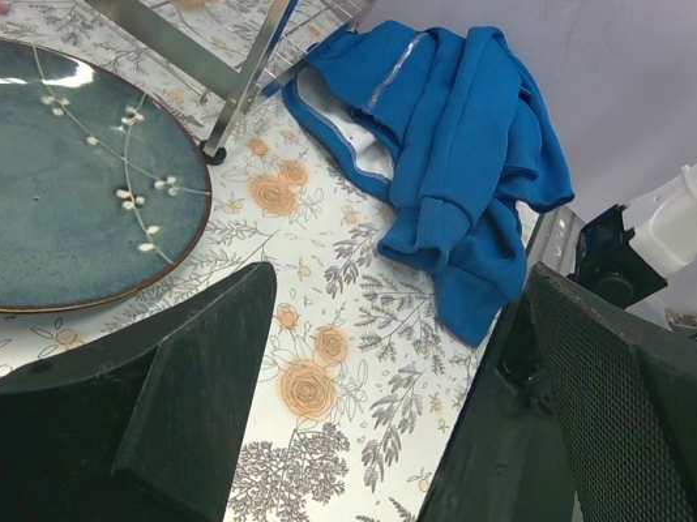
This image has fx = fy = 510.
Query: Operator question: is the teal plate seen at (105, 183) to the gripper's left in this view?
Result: Yes.
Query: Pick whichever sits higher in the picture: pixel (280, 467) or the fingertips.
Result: The fingertips.
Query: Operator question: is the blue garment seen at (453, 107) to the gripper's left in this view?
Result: No.
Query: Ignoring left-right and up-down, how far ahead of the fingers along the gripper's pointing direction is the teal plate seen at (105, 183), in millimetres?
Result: 150 mm.
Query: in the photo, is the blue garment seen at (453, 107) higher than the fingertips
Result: Yes.
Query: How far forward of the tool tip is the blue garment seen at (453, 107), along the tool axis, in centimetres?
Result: 36.7 cm.
